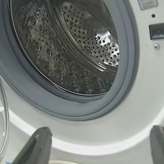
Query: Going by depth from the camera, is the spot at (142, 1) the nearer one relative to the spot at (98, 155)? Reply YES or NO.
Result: YES
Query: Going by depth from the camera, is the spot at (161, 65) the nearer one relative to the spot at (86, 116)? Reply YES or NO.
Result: YES
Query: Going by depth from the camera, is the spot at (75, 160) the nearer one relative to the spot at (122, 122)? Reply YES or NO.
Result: NO
